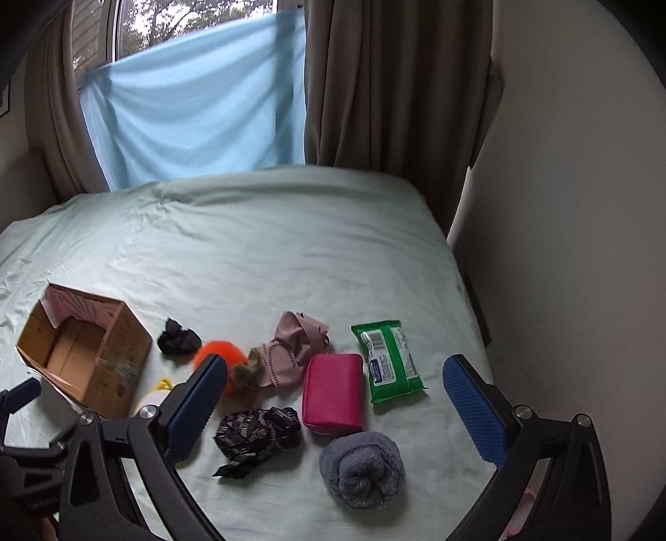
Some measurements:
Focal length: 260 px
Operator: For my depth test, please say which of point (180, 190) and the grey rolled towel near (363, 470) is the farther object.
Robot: Point (180, 190) is more distant.
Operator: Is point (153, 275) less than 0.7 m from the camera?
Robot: Yep.
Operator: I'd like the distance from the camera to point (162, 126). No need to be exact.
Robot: Roughly 0.77 m from the viewpoint.
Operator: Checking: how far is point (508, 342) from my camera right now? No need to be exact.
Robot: The camera is 0.48 m from point (508, 342).
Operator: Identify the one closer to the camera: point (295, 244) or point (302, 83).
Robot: Point (295, 244) is nearer.
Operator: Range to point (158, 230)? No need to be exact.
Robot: 0.55 m.
